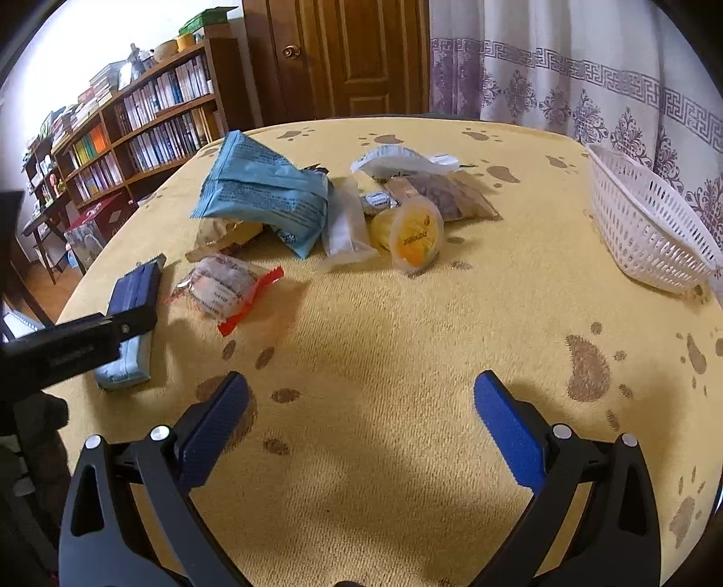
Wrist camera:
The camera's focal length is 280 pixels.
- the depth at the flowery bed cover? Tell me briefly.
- I can't answer that: there isn't a flowery bed cover in the photo.
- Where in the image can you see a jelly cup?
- column 416, row 235
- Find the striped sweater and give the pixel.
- I'd need a view that shows the striped sweater, and this one doesn't.
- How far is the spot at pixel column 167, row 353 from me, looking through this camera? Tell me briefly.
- The spot at pixel column 167, row 353 sits 15.2 centimeters from the camera.
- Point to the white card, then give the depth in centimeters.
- This photo doesn't show any white card.
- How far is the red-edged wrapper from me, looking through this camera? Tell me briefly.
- The distance between the lens and the red-edged wrapper is 14.9 centimeters.
